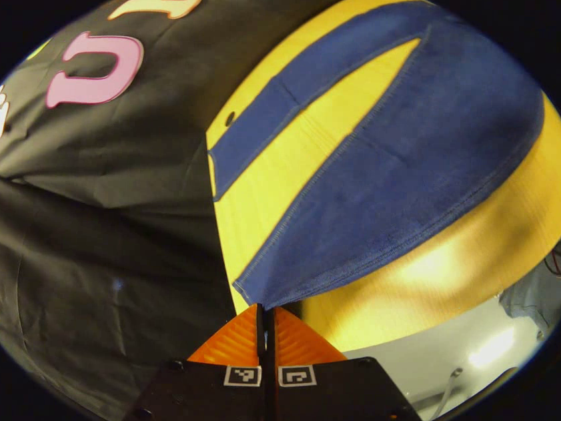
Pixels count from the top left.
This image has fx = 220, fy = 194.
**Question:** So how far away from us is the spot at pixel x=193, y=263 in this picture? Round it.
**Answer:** about 31 inches

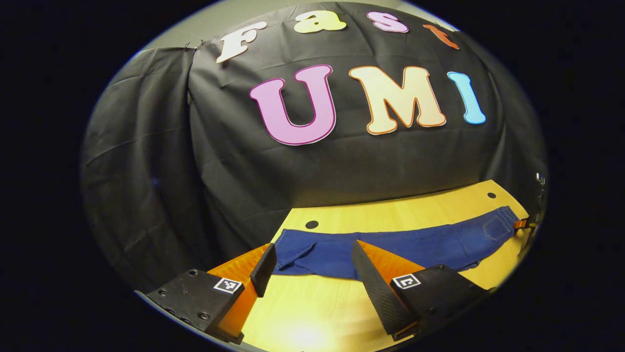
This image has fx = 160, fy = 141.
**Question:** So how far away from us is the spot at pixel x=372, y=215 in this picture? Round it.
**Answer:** about 22 inches

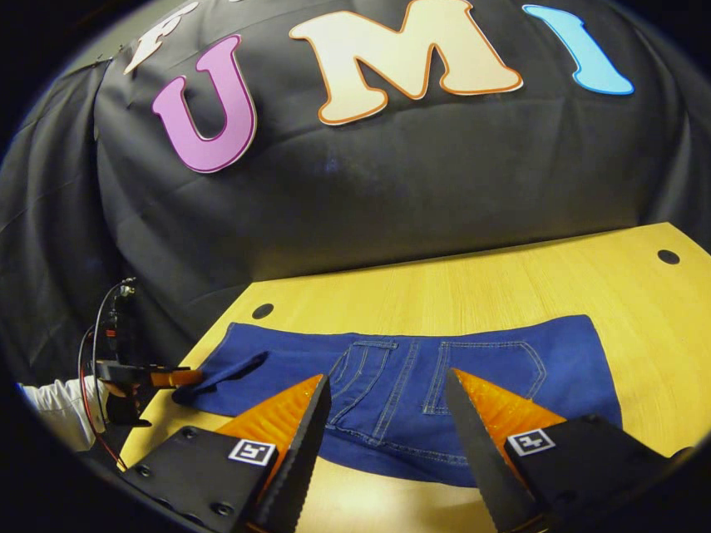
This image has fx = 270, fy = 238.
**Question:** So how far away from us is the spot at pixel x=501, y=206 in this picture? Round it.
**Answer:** about 17 inches

